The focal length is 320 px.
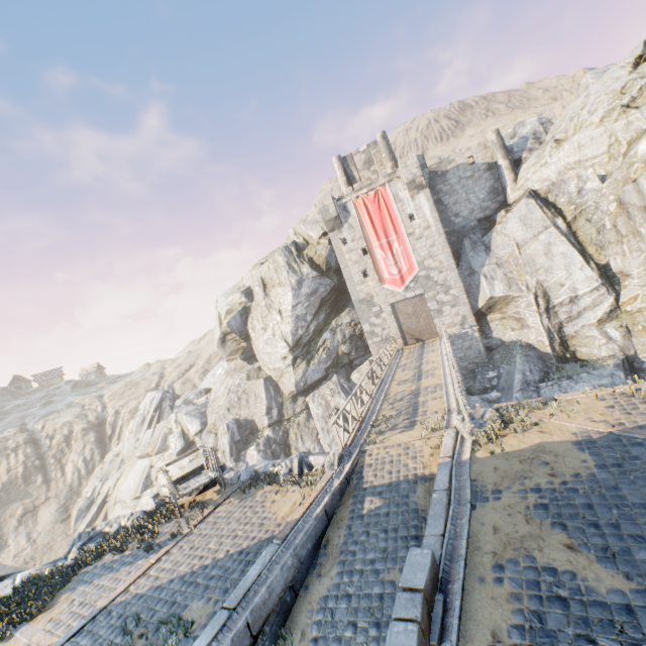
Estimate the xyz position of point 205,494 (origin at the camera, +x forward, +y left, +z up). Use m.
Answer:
(12.47, 4.54, -6.60)

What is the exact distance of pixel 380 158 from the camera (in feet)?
105

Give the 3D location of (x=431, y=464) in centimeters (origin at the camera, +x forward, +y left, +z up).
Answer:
(934, -314, -410)

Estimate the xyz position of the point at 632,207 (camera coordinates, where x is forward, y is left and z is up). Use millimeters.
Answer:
(19047, -18243, 6815)

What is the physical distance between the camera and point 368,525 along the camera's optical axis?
8.23 m

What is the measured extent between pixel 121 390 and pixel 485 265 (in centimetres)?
6427

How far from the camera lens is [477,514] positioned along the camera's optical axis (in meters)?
6.64

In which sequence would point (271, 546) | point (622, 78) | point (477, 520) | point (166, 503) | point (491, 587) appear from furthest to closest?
point (622, 78) → point (166, 503) → point (271, 546) → point (477, 520) → point (491, 587)

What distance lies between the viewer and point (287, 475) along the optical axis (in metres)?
11.1

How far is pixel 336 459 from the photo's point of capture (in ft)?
35.2

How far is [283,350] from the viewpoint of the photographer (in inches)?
1236

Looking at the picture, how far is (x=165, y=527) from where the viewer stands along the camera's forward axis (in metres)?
10.9

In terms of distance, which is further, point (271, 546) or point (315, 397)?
point (315, 397)

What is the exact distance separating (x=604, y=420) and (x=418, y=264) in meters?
20.3

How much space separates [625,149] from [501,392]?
681 inches

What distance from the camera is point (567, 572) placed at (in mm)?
4875

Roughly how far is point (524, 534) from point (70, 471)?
51.7 meters

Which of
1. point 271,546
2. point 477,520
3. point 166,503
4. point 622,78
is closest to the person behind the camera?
point 477,520

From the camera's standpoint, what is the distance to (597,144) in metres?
21.4

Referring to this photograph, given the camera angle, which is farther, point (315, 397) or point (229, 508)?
point (315, 397)

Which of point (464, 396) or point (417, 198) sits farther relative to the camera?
point (417, 198)

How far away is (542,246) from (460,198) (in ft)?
26.8

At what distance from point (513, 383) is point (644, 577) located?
66.6ft
